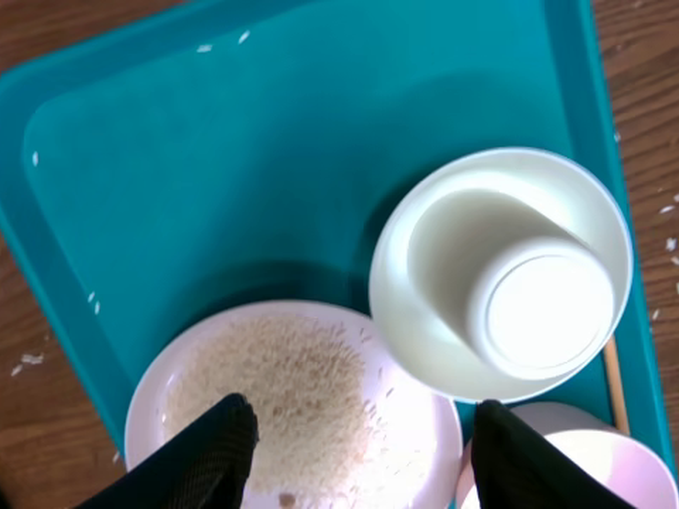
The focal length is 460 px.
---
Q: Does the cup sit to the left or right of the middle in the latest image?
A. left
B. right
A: B
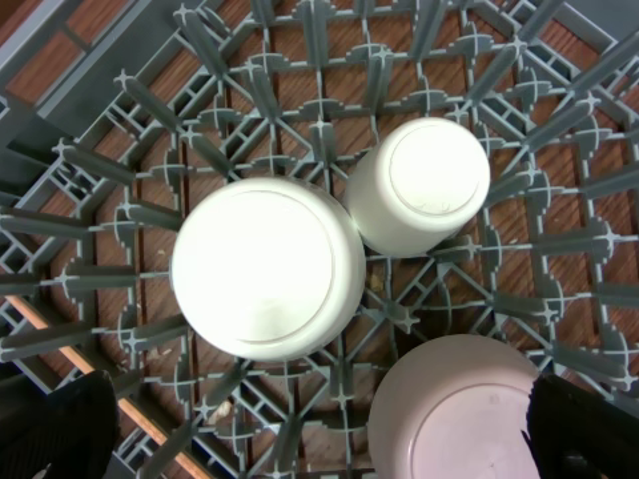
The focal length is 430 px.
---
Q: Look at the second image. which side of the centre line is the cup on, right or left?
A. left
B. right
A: B
